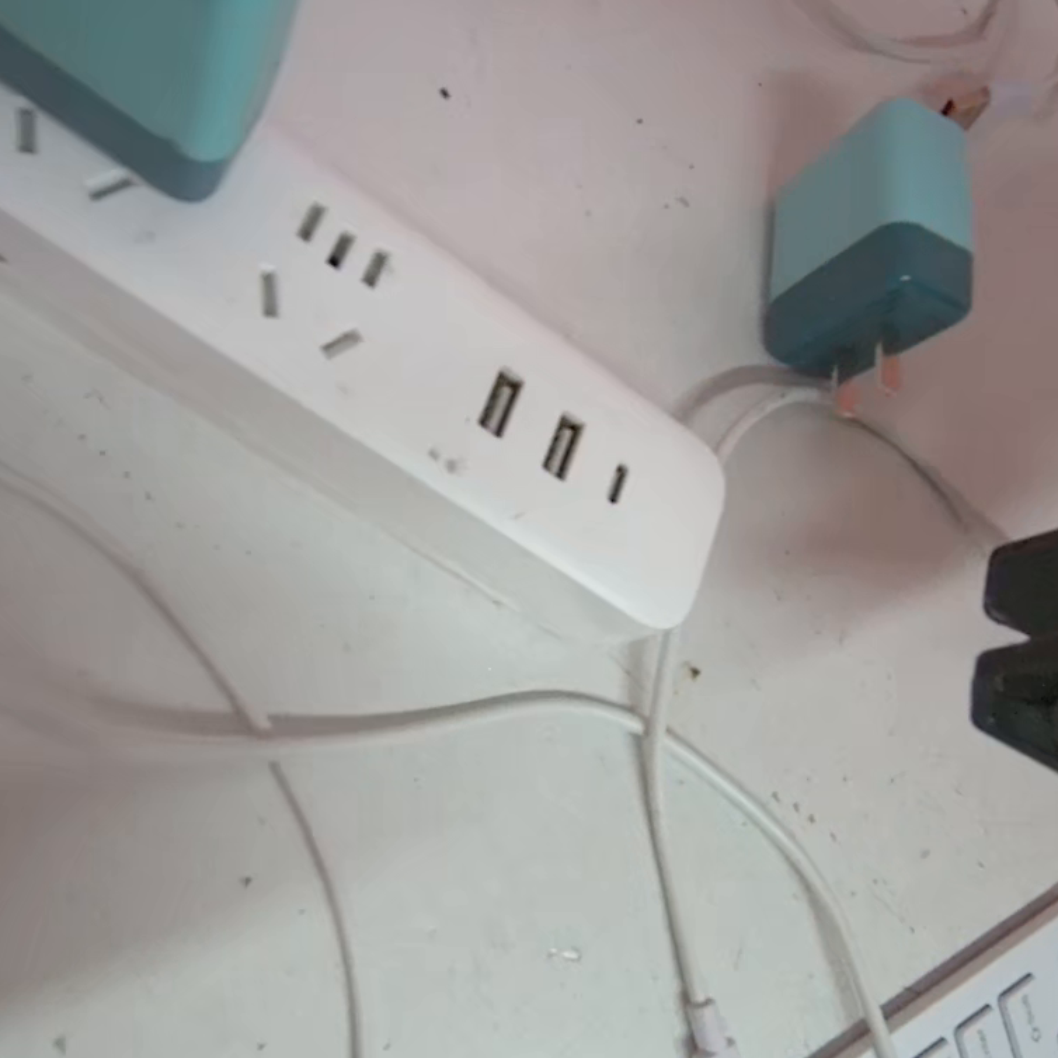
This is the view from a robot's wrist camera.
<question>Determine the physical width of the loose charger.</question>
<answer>0.045 m</answer>
